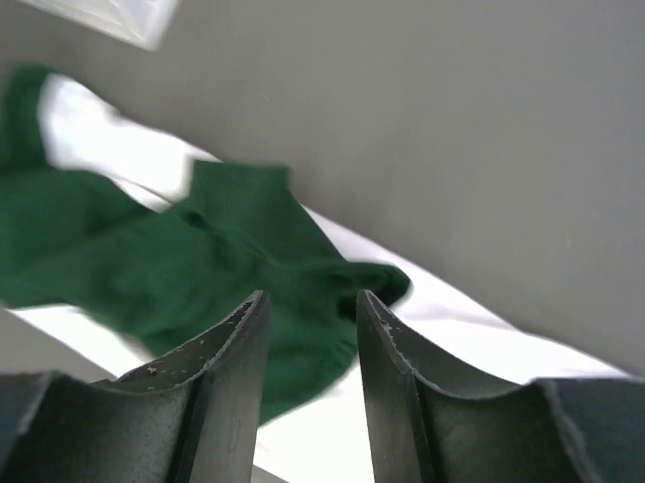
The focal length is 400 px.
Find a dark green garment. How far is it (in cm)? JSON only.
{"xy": [157, 277], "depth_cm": 23.2}
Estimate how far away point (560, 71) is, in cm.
29.3
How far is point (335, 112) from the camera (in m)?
0.30
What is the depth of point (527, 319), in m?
0.28
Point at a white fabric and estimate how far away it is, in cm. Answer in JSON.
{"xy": [316, 443], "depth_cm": 25.9}
